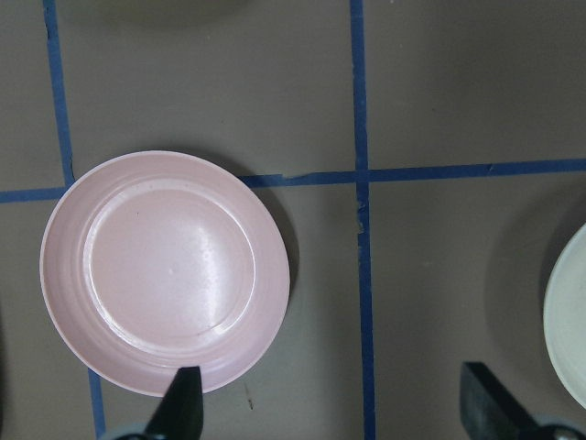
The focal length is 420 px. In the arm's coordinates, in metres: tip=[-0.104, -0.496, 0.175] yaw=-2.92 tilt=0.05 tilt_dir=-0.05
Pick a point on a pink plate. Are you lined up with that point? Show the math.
Pink plate: pixel (166, 268)
Where the gripper would land: (324, 266)
Gap right in the picture ≈ -0.135 m
Gap up in the picture ≈ 0.001 m
Picture right, in the arm's axes = (cos(yaw), sin(yaw)) = (cos(-2.92), sin(-2.92)) = (-0.976, -0.220)
Picture up, in the arm's axes = (-sin(yaw), cos(yaw)) = (0.220, -0.976)
Move = gap right × picture right + gap up × picture up = -0.135 × (-0.976, -0.220) + 0.001 × (0.220, -0.976) = (0.132, 0.029) m
Goal = tip + move = (-0.104, -0.496) + (0.132, 0.029) = (0.028, -0.467) m
Distance to move = √(0.132² + 0.029²) = 0.135 m
Lined up (within 0.02 m)? 0.135 ≥ 0.02, so no
